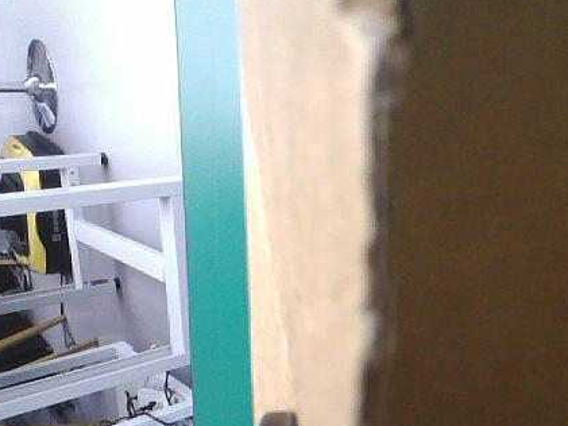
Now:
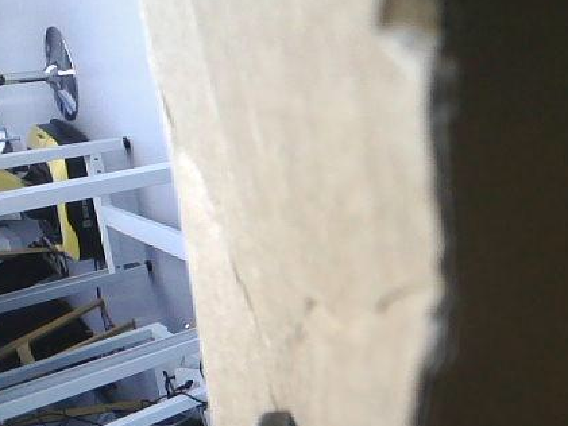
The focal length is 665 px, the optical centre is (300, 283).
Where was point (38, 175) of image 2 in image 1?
[9, 186]
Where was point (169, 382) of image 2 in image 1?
[131, 402]
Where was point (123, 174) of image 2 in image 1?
[98, 188]
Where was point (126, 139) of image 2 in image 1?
[103, 155]
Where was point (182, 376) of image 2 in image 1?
[145, 397]
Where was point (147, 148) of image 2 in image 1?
[125, 165]
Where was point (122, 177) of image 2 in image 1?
[97, 190]
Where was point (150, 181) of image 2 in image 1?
[125, 196]
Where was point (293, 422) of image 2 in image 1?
moved
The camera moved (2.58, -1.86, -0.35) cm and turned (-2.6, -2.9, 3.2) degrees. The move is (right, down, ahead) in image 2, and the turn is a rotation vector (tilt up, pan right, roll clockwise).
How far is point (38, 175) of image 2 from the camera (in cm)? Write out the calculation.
In image 1: (9, 186)
Lens distortion: small
Without the rotation = (9, 186) rotated by (2.6, 2.9, -3.2) degrees = (41, 173)
Shift in x = 41 − 38 = 3 px, too small to triangulate
Depth by eye ≈ 393.2 cm
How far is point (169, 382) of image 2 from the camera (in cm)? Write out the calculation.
In image 1: (131, 402)
Lens distortion: small
Without the rotation = (131, 402) rotated by (2.6, 2.9, -3.2) degrees = (173, 378)
Shift in x = 173 − 169 = 4 px, too small to triangulate
Depth by eye ≈ 323.4 cm
